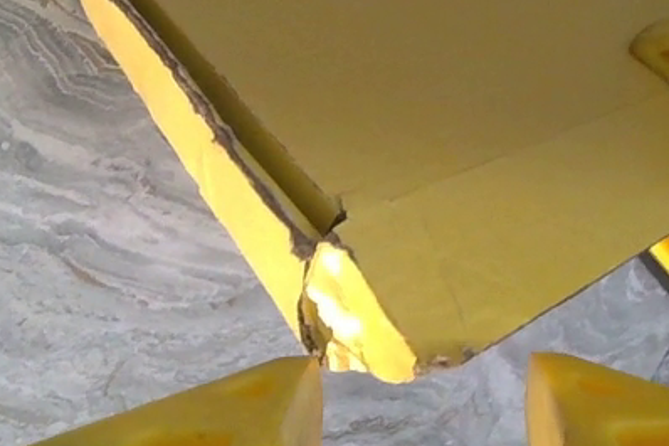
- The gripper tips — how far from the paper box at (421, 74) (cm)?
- 7.5 cm.
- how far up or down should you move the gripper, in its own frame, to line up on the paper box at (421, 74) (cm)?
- Up 2.1 cm.
